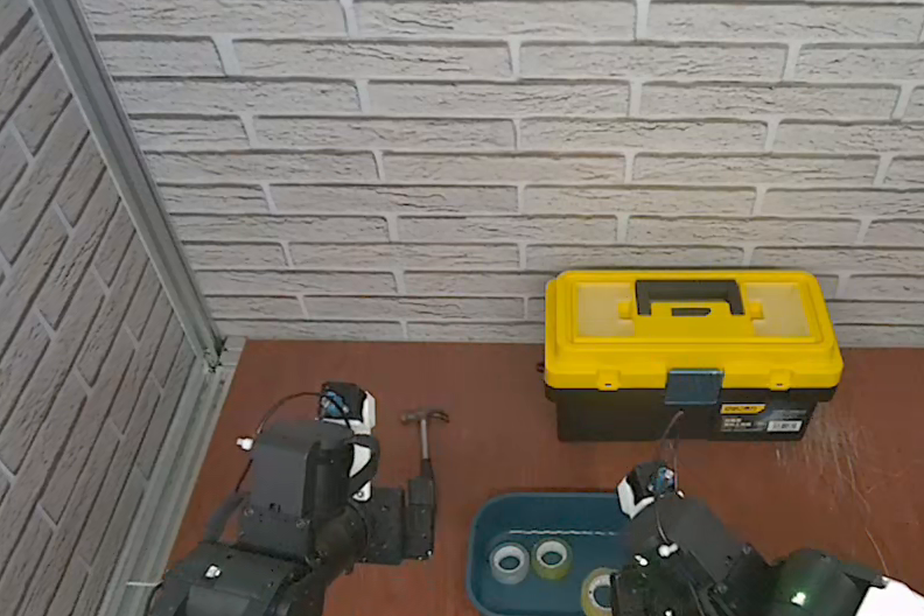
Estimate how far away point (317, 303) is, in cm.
121.7
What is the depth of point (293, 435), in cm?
57.3
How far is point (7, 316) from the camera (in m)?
0.82
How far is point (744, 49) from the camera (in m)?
0.93
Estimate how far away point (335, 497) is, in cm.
58.1
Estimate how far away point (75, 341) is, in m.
0.94
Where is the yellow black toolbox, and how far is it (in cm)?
(629, 354), 100.7 cm
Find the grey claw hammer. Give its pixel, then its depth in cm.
(425, 419), 113.8 cm
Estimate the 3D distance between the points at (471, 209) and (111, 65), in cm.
43.1
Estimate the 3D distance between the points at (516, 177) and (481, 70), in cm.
14.5
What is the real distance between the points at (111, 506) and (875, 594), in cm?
90.0
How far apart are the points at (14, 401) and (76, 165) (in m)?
0.29
